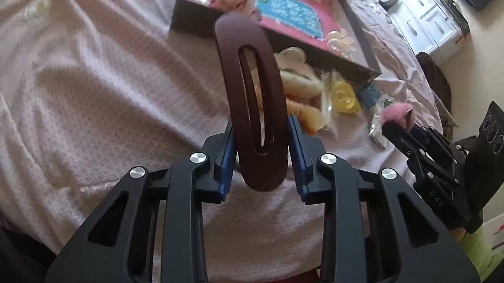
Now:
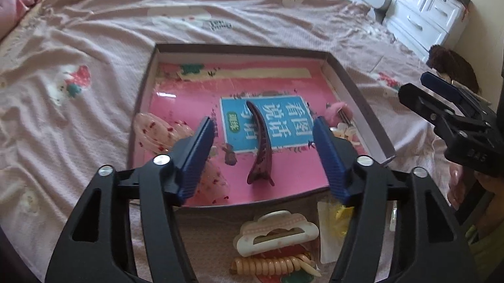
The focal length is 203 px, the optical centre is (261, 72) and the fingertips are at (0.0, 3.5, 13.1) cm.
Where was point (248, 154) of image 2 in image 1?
[271, 19]
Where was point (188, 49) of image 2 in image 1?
out of view
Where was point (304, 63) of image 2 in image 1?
out of view
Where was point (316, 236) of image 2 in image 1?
[320, 91]
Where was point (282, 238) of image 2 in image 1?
[296, 76]
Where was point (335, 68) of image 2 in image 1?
[342, 6]
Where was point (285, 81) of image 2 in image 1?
out of view
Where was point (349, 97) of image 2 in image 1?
[350, 27]
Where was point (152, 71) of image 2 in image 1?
out of view
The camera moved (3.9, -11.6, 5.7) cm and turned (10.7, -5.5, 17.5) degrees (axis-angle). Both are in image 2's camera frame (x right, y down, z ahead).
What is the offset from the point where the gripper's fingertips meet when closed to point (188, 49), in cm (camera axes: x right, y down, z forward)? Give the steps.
Same point in image 1: out of view, so can't triangulate
Depth ≈ 29.1 cm
Right of the camera ≈ -11.1 cm
Down from the camera ≈ -3.5 cm
From the fingertips = (right, down, depth) - fingertips = (-11.1, -3.5, 29.1) - (0.0, 3.5, 13.1) = (-11.1, -7.0, 16.0) cm
Between the fingers? no
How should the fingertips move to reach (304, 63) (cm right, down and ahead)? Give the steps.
Same point in image 1: out of view, so can't triangulate
Depth ≈ 35.9 cm
Right of the camera = (x - centre x) · depth / focal length = (304 - 261) · 35.9 / 203 = 7.6 cm
Down from the camera = (y - centre y) · depth / focal length = (63 - 72) · 35.9 / 203 = -1.6 cm
From the fingertips = (right, down, depth) - fingertips = (7.6, -1.6, 35.9) - (0.0, 3.5, 13.1) = (7.6, -5.1, 22.8) cm
Between the fingers? no
